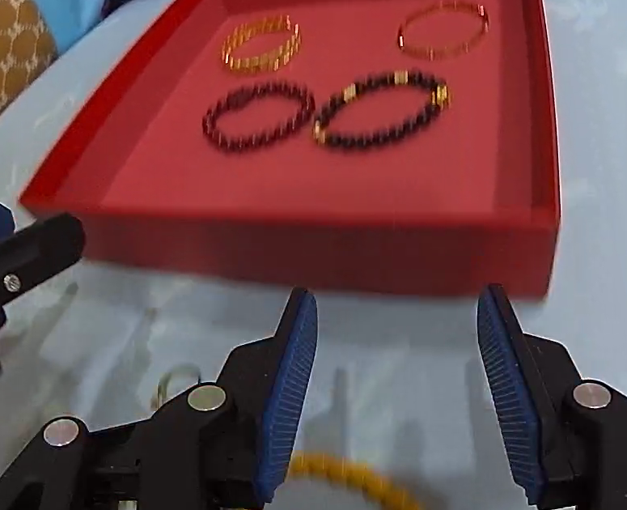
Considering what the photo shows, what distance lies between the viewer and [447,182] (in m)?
0.212

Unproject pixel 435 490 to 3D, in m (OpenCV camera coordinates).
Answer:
(0.036, 0.078, 0.147)

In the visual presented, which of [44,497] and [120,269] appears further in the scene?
[120,269]

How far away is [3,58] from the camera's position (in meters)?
0.377

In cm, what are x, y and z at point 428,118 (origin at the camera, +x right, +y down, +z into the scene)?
(5.6, -6.6, 23.4)

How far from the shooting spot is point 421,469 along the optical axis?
15.3 centimetres

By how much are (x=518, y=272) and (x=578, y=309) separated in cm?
3.3

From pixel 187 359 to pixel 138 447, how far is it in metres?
0.126

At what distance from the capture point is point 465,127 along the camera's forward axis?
22.8 centimetres

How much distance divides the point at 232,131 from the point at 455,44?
0.462 ft

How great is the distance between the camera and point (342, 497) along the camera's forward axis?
0.155 m

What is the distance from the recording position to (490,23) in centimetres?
27.2

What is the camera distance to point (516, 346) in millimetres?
91

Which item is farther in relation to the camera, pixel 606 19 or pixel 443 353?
pixel 606 19

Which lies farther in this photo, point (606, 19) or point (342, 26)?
point (342, 26)

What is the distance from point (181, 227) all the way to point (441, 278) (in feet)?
0.315

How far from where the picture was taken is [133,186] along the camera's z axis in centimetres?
27.5

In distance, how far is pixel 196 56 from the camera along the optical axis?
13.42 inches

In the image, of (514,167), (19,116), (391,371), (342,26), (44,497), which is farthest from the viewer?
(19,116)

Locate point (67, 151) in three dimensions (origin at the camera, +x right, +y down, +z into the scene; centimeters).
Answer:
(-13.6, -5.0, 24.7)

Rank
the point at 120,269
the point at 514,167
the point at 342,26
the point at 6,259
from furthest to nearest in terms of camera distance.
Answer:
the point at 342,26, the point at 120,269, the point at 514,167, the point at 6,259

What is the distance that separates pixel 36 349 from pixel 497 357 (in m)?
0.230

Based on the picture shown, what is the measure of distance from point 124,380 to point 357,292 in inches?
4.33
